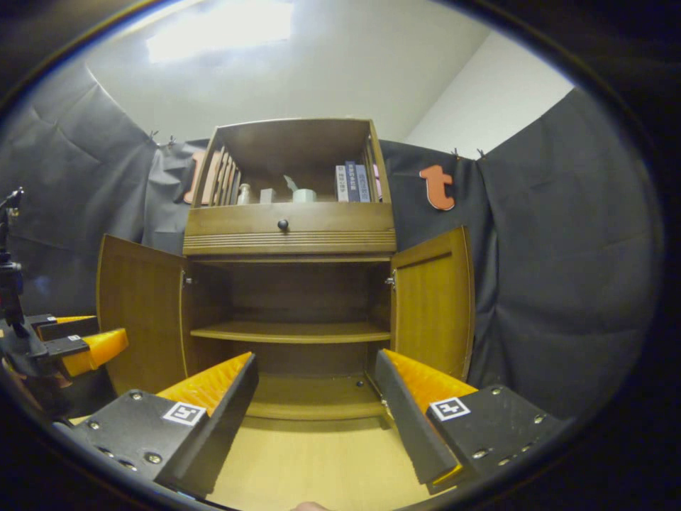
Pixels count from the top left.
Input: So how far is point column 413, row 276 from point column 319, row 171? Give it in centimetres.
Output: 78.8 centimetres.
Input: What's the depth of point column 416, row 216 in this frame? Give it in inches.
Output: 42.7 inches.
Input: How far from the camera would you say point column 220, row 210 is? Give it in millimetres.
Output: 542 millimetres.
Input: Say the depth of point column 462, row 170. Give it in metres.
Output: 1.088 metres.
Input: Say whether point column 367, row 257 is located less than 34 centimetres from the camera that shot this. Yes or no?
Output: No.
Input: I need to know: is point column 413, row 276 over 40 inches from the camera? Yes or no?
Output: No.
